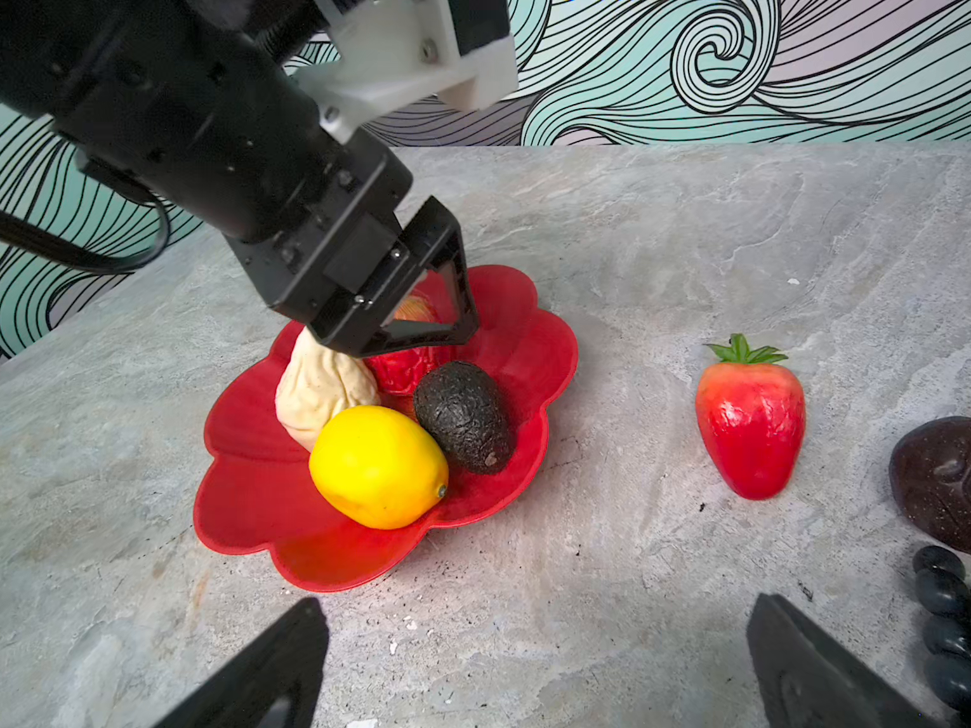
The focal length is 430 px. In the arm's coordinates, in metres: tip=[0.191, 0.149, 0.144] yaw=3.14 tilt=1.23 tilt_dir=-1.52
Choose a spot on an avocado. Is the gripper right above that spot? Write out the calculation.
Avocado: at (458, 398)
Going straight down, the gripper lands at: (581, 715)
Error right in the picture: about -0.057 m
Error up in the picture: about 0.139 m
Picture right, in the arm's axes = (cos(yaw), sin(yaw)) = (cos(3.14), sin(3.14)) = (-1.000, 0.002)
Picture up, in the arm's axes = (-sin(yaw), cos(yaw)) = (-0.002, -1.000)
Move = error right * picture right + error up * picture up = -0.057 * (-1.000, 0.002) + 0.139 * (-0.002, -1.000) = (0.057, -0.139) m
Goal = tip + move = (0.191, 0.149) + (0.057, -0.139) = (0.248, 0.010) m
Distance to move = sqrt(0.057^2 + (-0.139)^2) = 0.150 m
Lined up (within 0.02 m)? 0.150 >= 0.02, so no
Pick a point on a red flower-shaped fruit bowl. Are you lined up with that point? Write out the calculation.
Red flower-shaped fruit bowl: at (259, 503)
Going straight down, the gripper lands at: (581, 715)
Error right in the picture: about -0.186 m
Error up in the picture: about 0.100 m
Picture right, in the arm's axes = (cos(yaw), sin(yaw)) = (cos(3.14), sin(3.14)) = (-1.000, 0.002)
Picture up, in the arm's axes = (-sin(yaw), cos(yaw)) = (-0.002, -1.000)
Move = error right * picture right + error up * picture up = -0.186 * (-1.000, 0.002) + 0.100 * (-0.002, -1.000) = (0.186, -0.100) m
Goal = tip + move = (0.191, 0.149) + (0.186, -0.100) = (0.377, 0.049) m
Distance to move = sqrt(0.186^2 + (-0.100)^2) = 0.211 m
Lined up (within 0.02 m)? 0.211 >= 0.02, so no
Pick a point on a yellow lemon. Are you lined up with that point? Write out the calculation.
Yellow lemon: at (377, 466)
Going straight down, the gripper lands at: (581, 715)
Error right in the picture: about -0.096 m
Error up in the picture: about 0.097 m
Picture right, in the arm's axes = (cos(yaw), sin(yaw)) = (cos(3.14), sin(3.14)) = (-1.000, 0.002)
Picture up, in the arm's axes = (-sin(yaw), cos(yaw)) = (-0.002, -1.000)
Move = error right * picture right + error up * picture up = -0.096 * (-1.000, 0.002) + 0.097 * (-0.002, -1.000) = (0.096, -0.097) m
Goal = tip + move = (0.191, 0.149) + (0.096, -0.097) = (0.287, 0.052) m
Distance to move = sqrt(0.096^2 + (-0.097)^2) = 0.136 m
Lined up (within 0.02 m)? 0.136 >= 0.02, so no
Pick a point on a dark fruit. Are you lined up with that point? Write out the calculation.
Dark fruit: at (940, 588)
Going straight down, the gripper lands at: (581, 715)
Error right in the picture: about 0.158 m
Error up in the picture: about 0.032 m
Picture right, in the arm's axes = (cos(yaw), sin(yaw)) = (cos(3.14), sin(3.14)) = (-1.000, 0.002)
Picture up, in the arm's axes = (-sin(yaw), cos(yaw)) = (-0.002, -1.000)
Move = error right * picture right + error up * picture up = 0.158 * (-1.000, 0.002) + 0.032 * (-0.002, -1.000) = (-0.158, -0.032) m
Goal = tip + move = (0.191, 0.149) + (-0.158, -0.032) = (0.033, 0.117) m
Distance to move = sqrt((-0.158)^2 + (-0.032)^2) = 0.161 m
Lined up (within 0.02 m)? 0.161 >= 0.02, so no
